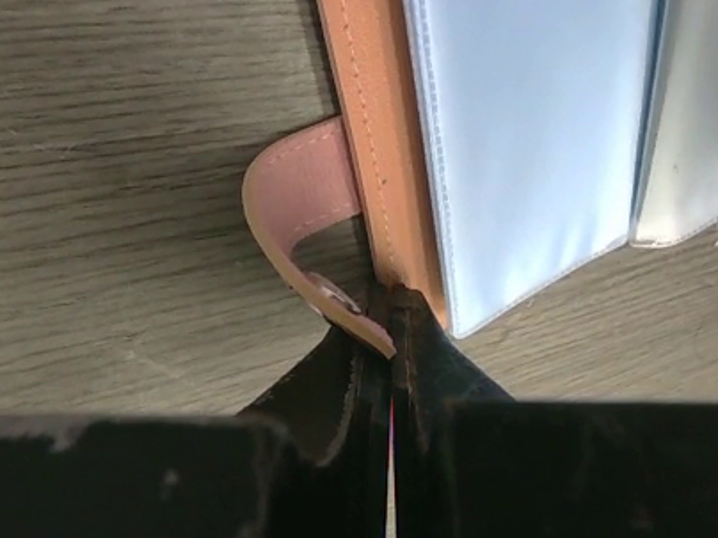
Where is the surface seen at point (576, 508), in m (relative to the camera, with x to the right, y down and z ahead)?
(0.010, 0.011, 0.032)

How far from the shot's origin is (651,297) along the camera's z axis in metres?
0.203

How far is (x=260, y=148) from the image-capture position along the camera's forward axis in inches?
4.78

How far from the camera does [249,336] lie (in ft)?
0.477

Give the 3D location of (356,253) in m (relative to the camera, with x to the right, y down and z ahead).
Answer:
(0.000, -0.003, 0.143)

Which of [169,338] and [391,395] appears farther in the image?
[169,338]

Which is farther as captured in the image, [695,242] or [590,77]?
[695,242]

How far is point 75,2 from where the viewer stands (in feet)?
0.316

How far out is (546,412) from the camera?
3.4 cm

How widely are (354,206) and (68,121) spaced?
0.172ft

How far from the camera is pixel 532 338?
18.8 centimetres

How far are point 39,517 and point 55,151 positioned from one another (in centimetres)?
8.6

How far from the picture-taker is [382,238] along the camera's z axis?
13.7 centimetres

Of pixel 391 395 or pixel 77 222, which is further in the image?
pixel 77 222

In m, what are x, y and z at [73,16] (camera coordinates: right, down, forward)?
(-0.040, -0.035, 0.097)

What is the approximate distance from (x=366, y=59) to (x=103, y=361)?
73 mm

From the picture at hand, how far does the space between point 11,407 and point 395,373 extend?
7.7 cm

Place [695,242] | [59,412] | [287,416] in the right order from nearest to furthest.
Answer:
[287,416] < [59,412] < [695,242]

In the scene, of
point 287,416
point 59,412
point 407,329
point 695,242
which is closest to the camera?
point 287,416

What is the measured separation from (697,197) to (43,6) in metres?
0.142

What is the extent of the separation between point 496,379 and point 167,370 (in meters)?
0.091

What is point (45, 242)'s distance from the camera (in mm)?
115

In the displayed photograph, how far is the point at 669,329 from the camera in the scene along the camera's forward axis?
0.714 ft
